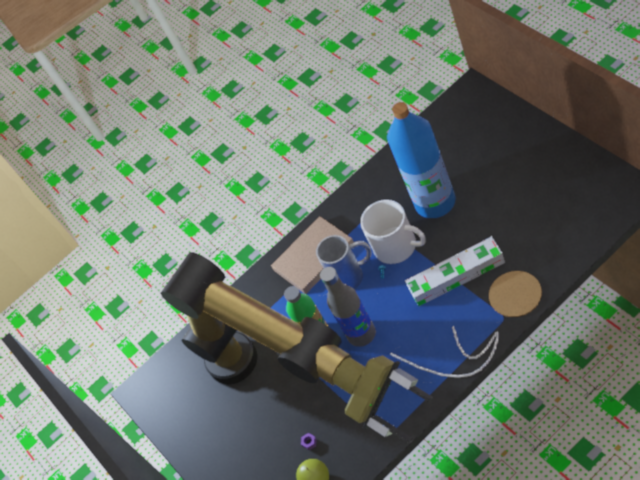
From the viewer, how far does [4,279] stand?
337.1 centimetres

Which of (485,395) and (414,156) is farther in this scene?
(485,395)

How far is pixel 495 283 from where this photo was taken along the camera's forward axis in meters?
2.220

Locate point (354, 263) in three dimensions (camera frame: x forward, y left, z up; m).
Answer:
(2.279, -0.070, -0.048)

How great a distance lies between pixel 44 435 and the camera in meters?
3.139

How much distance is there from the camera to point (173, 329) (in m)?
3.207

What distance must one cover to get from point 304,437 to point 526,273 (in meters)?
0.540

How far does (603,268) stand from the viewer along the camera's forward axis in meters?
2.802

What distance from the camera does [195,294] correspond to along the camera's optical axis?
1.953 metres

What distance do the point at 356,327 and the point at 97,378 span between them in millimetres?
1253

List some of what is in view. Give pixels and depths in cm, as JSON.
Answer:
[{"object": "box", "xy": [455, 271], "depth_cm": 222.4}]

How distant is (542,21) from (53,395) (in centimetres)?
207.0

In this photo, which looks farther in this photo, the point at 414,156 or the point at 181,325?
the point at 181,325

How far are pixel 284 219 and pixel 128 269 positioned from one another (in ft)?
1.642

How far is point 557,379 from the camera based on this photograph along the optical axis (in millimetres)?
2767

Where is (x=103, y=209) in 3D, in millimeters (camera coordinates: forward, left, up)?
(3549, 684, 96)

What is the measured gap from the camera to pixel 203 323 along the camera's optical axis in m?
2.081

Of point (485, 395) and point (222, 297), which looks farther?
point (485, 395)
